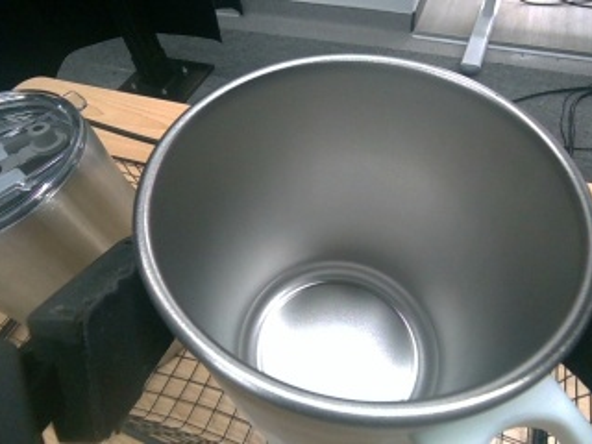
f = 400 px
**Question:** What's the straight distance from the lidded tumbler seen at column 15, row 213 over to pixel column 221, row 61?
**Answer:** 1613mm

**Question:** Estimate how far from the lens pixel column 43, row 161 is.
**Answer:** 176mm

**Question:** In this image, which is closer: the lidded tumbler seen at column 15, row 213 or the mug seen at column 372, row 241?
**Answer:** the mug

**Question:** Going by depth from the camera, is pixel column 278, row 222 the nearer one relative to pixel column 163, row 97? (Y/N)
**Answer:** Y

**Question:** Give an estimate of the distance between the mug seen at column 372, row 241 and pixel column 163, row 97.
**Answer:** 1530mm

